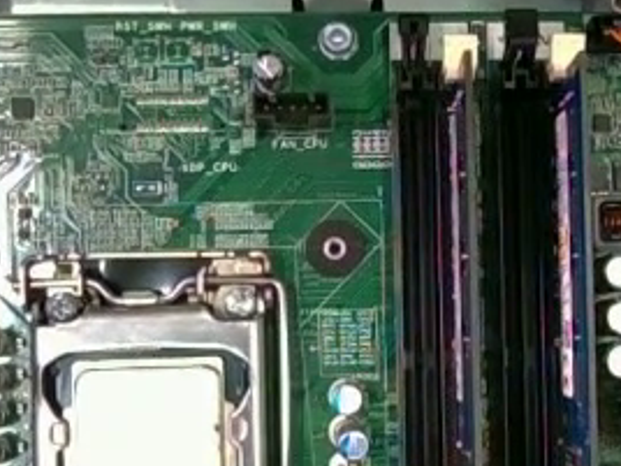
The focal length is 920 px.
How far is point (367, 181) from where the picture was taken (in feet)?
0.636

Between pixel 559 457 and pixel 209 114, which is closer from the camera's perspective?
pixel 559 457

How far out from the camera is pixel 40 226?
197mm

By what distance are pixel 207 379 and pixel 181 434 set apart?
0.040 feet

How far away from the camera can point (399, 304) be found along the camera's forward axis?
0.620 ft

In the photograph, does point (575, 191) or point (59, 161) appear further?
point (59, 161)

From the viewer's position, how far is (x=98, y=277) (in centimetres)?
19.3

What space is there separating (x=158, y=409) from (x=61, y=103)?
67 millimetres

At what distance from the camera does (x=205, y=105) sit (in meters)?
0.198

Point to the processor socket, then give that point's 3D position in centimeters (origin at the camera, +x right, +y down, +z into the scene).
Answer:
[149, 439], at (-3.2, 4.2, 18.6)

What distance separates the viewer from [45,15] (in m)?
0.202

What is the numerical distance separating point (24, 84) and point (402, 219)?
0.083 metres

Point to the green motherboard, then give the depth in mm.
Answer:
(149, 96), 199 mm

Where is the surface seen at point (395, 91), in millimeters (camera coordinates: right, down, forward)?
(18, -29, 193)

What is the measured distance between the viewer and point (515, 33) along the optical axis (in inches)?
6.96

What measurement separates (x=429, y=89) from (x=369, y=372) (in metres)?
0.060

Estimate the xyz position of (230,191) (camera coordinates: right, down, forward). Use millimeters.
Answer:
(-16, -8, 196)

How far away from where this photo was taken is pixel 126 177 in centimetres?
19.8
